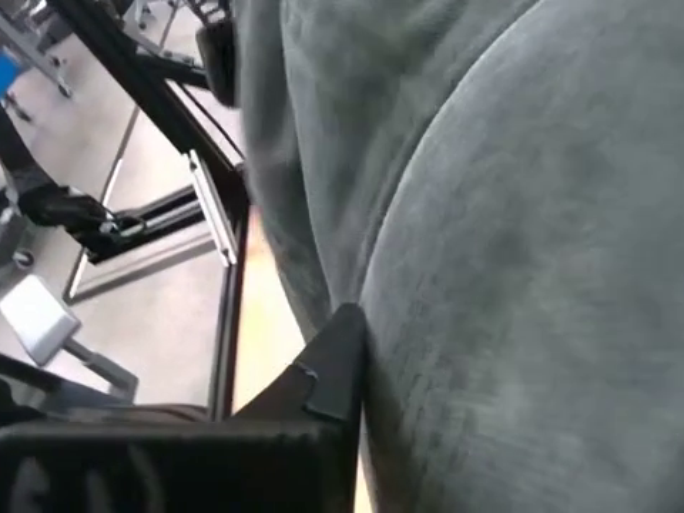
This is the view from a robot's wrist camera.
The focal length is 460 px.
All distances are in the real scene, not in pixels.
How distant is the point at x=97, y=24 from the point at x=375, y=314?

53.5 cm

Roughly how far is the point at x=201, y=294 from the point at x=301, y=399 in the actual scene?

206.1 cm

What depth does the camera see the point at x=227, y=116 at?

65.6 cm

Distance of the point at x=510, y=180 from the lens?

7.2 cm

What depth does the camera see the point at x=201, y=294 at?

202.6 cm

The point at x=97, y=24 is how far from the camera?

47.9 cm

Compute the depth of the point at x=375, y=314 in camera coordinates.

9.3 cm

how far is it the point at x=22, y=258 to the point at x=510, y=180

360.4 cm

